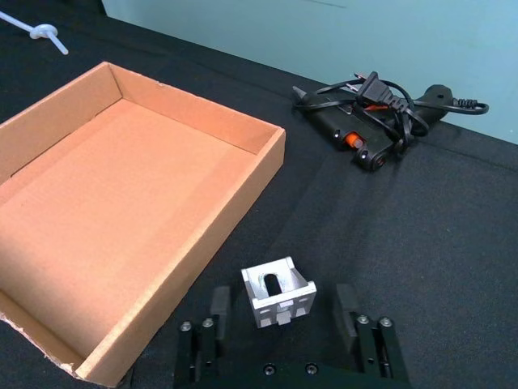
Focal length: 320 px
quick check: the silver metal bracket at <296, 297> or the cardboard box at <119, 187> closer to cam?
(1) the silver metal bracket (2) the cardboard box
1

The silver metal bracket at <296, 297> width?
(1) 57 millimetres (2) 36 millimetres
2

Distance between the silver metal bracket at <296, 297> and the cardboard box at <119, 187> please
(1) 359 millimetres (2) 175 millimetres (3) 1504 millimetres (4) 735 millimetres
2

